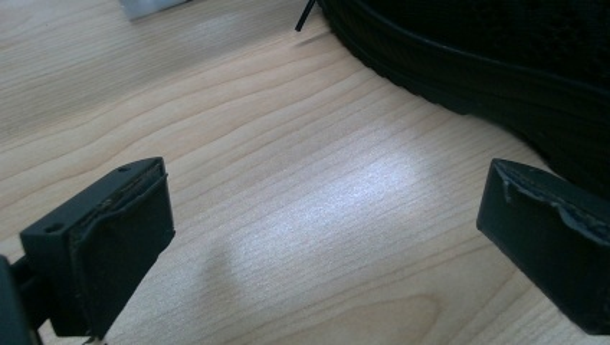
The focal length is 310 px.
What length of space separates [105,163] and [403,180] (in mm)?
129

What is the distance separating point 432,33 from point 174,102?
0.121m

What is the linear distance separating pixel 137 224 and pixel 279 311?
2.29 inches

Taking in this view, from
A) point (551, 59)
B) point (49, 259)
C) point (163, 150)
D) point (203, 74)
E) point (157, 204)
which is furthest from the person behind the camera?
point (203, 74)

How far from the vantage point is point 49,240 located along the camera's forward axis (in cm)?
5.4

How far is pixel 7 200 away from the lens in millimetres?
129

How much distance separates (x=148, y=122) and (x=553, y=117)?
0.553 ft

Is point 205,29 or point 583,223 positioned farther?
point 205,29

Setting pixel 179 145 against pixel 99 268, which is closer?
pixel 99 268

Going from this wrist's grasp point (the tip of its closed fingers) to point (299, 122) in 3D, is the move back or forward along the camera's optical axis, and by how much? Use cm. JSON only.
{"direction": "forward", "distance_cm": 3.3}

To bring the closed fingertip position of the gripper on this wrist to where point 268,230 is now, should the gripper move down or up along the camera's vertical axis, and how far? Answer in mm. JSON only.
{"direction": "down", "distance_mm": 20}

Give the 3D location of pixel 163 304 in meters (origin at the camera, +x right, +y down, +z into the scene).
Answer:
(-0.050, 0.046, 0.109)

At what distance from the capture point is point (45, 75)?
162mm

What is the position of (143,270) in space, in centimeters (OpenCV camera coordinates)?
(-4.0, 2.4, 7.6)

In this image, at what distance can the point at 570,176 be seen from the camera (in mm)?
125

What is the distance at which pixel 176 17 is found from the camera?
181 mm

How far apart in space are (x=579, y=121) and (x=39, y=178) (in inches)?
8.41

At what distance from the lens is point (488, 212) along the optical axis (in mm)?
84

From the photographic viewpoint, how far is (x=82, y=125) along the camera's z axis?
0.480 ft

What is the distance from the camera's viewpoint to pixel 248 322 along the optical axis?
0.106 m

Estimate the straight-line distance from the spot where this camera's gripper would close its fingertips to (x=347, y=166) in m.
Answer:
0.024

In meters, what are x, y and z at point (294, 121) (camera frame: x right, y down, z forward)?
(-0.005, -0.024, 0.145)

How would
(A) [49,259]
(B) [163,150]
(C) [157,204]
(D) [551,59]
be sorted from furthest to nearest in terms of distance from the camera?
1. (B) [163,150]
2. (D) [551,59]
3. (C) [157,204]
4. (A) [49,259]

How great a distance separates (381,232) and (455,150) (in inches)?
2.01

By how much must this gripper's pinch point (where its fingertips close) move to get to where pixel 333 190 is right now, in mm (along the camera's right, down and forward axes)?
(2, 5, 16)

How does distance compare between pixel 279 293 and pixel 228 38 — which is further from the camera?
pixel 228 38

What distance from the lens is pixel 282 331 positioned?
0.343 ft
